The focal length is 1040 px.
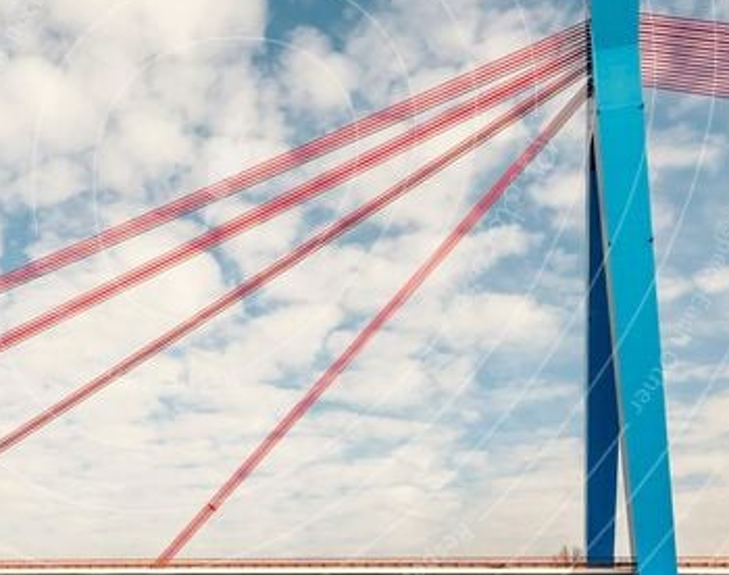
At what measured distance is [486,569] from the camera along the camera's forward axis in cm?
4706

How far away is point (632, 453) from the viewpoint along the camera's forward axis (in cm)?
3389

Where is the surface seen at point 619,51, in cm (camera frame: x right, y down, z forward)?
(818, -776, 3511)

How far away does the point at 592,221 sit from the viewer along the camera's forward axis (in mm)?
38571

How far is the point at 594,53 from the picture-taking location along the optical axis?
34968 millimetres

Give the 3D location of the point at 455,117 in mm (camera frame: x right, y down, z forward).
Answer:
(3294, -6426, 39791)

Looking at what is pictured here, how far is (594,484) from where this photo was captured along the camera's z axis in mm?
40979

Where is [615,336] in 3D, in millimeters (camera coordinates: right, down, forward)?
(7644, 1458, 33978)

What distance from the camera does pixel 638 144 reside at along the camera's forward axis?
35.3 m

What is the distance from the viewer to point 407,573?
47636 mm

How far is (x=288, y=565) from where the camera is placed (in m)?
48.5

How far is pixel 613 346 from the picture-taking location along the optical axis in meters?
35.3
